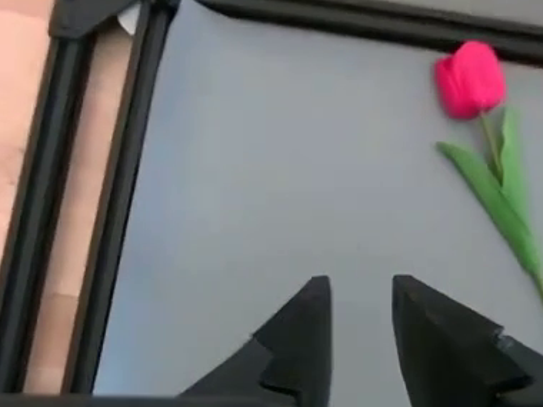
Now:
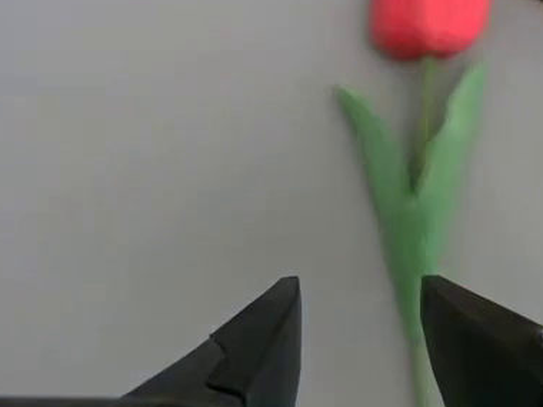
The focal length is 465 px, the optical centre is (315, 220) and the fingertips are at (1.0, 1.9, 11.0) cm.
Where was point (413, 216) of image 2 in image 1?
[504, 196]
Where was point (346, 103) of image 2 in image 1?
[444, 149]
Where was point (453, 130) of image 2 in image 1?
[508, 144]
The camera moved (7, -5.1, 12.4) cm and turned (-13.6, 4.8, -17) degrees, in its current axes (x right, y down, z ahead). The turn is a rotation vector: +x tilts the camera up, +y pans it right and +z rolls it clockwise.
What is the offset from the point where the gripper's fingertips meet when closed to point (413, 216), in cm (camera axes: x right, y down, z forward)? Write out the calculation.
Match in image 1: (504, 196)
Lens distortion: small
With the camera's turn undone = (504, 196) rotated by (13.6, -4.8, 17) degrees = (480, 138)
Parallax in y = 138 − 216 = -78 px
Pixels from centre = 138 − 220 = -82 px
Depth = (focal length × move down − pixels from centre × move ahead) ÷ parallax = (465 × (-5.1) − (-82) × 12.4) ÷ (-78) = (-2371.5 − (-1016.8)) ÷ (-78) = -1354.7 ÷ (-78) = 17.4 cm
Right of the camera = (x − centre x) × depth ÷ focal length = (413 − 315) × 17.4 ÷ 465 = 3.7 cm
Down from the camera = (y − centre y) × depth ÷ focal length = (216 − 220) × 17.4 ÷ 465 = -0.1 cm
From the fingertips = (right, down, depth) − fingertips = (3.7, -0.1, 17.4) − (1.0, 1.9, 11.0) = (2.7, -2.0, 6.4) cm
If I closed now, would that point be between the fingertips? no
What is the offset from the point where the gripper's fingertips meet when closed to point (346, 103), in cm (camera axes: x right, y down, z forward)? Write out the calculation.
Match in image 1: (444, 149)
Lens distortion: small
With the camera's turn undone = (444, 149) rotated by (13.6, -4.8, 17) degrees = (441, 72)
Parallax in x = 441 − 346 = 95 px
Pixels from centre = 441 − 315 = 126 px
Depth = (focal length × move right − pixels from centre × move ahead) ÷ parallax = (465 × 7 − 126 × 12.4) ÷ 95 = (3255 − 1562.4) ÷ 95 = 1692.6 ÷ 95 = 17.8 cm
Right of the camera = (x − centre x) × depth ÷ focal length = (346 − 315) × 17.8 ÷ 465 = 1.2 cm
Down from the camera = (y − centre y) × depth ÷ focal length = (103 − 220) × 17.8 ÷ 465 = -4.5 cm
From the fingertips = (right, down, depth) − fingertips = (1.2, -4.5, 17.8) − (1.0, 1.9, 11.0) = (0.2, -6.4, 6.8) cm
If I closed now, would that point be between the fingertips? no
